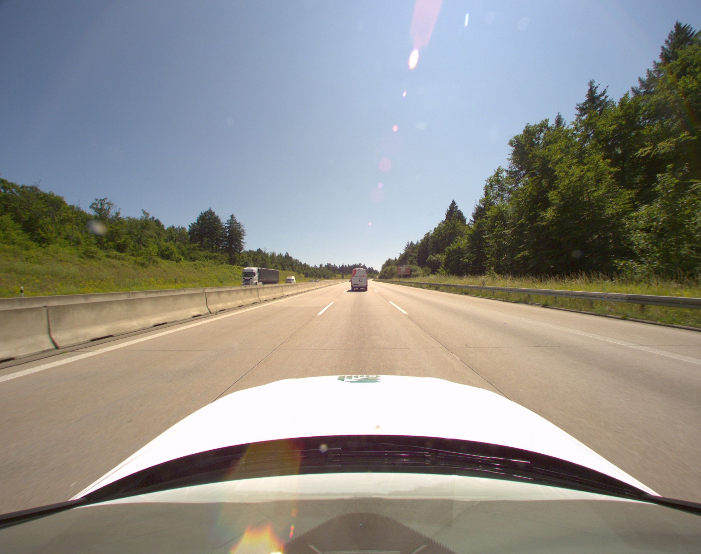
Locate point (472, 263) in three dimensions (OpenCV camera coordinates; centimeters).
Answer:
(2350, -241, 5276)

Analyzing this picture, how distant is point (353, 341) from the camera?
6.21 metres

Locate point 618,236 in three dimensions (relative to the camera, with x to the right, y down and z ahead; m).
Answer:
(18.81, -2.72, 18.72)

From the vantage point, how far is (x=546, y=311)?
10.7 m

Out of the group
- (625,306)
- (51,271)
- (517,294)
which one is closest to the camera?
(625,306)

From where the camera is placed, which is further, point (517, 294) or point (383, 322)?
point (517, 294)

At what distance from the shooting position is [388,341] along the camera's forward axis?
6197 mm

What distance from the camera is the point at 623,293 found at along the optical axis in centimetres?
938

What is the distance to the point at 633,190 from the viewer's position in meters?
19.1

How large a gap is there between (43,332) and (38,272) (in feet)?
114

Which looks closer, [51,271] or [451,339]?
[451,339]

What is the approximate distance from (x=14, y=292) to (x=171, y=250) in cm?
3420

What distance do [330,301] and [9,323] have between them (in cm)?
1315

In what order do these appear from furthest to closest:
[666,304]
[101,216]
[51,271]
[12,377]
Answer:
[101,216], [51,271], [666,304], [12,377]

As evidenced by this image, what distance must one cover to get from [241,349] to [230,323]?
12.9 ft

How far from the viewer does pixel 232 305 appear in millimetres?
14127

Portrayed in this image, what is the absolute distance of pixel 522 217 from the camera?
32692 millimetres

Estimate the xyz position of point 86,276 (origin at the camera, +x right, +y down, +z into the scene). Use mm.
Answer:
(-33242, 113, 32364)

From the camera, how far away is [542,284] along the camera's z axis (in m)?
15.5

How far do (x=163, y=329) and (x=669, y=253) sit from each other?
2188 centimetres

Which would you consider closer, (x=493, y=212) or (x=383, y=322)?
(x=383, y=322)

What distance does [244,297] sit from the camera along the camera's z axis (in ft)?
52.0

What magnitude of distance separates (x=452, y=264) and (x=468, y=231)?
39.8 feet
